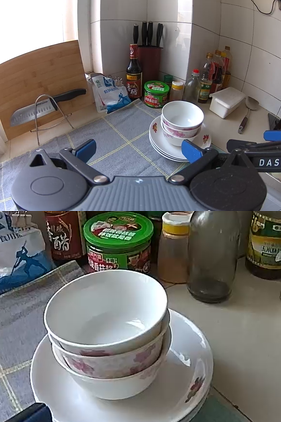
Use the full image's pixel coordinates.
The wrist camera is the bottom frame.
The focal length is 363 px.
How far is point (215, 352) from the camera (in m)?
0.442
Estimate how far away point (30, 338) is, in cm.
44.8
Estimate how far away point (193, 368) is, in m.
0.375
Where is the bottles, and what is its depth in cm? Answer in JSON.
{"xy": [213, 245], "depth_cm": 46.7}
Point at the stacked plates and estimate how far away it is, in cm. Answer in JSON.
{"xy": [133, 414], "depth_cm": 34.2}
